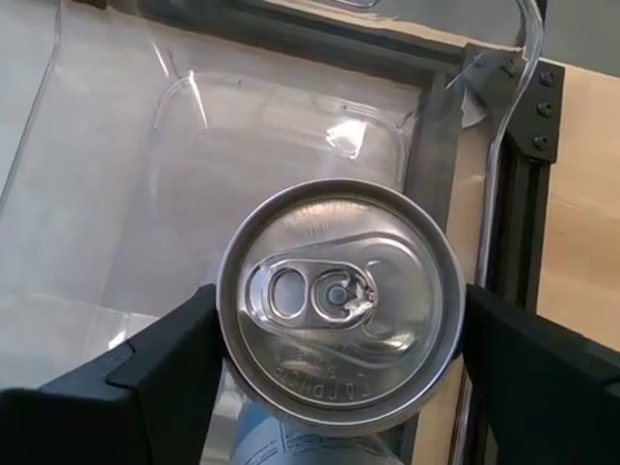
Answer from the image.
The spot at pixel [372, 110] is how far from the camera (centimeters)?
25.7

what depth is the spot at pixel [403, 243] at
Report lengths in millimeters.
101

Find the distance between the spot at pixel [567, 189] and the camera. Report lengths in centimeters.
26.7

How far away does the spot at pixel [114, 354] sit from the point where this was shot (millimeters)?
69

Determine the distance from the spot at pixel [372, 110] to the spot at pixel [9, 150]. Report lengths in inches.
8.1

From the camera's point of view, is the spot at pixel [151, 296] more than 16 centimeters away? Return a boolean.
true

